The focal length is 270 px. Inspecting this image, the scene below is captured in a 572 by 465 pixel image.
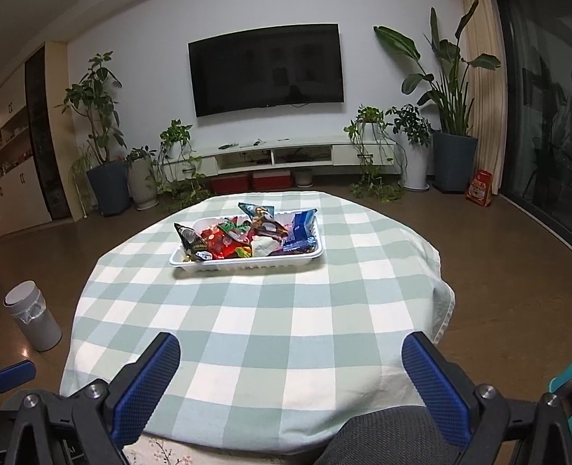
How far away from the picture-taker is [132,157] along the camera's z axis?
2.050 meters

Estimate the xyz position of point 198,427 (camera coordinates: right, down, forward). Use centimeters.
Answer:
(-8.8, 19.0, 20.6)

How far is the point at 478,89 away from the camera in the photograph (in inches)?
67.28

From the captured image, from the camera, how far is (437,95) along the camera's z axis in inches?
72.42

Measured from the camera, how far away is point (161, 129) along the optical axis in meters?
2.237

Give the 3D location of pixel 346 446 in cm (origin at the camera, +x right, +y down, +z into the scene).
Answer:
(4.7, 16.4, 15.7)

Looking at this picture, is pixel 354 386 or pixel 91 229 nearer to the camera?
pixel 354 386

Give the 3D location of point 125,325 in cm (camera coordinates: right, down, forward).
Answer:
(-25.1, 13.8, 34.9)

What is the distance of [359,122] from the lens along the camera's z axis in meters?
2.020

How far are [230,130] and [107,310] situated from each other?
7.237 ft

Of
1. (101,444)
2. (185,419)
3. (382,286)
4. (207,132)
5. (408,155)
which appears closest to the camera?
(101,444)

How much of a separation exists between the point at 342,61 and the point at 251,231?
7.193 feet

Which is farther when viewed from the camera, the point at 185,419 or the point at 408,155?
the point at 408,155

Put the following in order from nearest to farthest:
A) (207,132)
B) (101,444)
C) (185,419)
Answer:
(101,444) → (185,419) → (207,132)

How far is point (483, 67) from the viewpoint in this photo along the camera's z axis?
3.961 feet

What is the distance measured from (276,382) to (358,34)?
8.475ft

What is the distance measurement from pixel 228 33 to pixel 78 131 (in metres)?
1.878

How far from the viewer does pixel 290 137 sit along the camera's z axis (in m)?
2.335

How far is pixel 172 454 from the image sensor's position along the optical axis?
18.2 cm

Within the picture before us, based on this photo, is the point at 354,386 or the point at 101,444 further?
the point at 354,386

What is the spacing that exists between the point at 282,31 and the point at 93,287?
2.351 m

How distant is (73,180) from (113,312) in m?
2.856

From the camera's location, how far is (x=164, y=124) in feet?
7.296
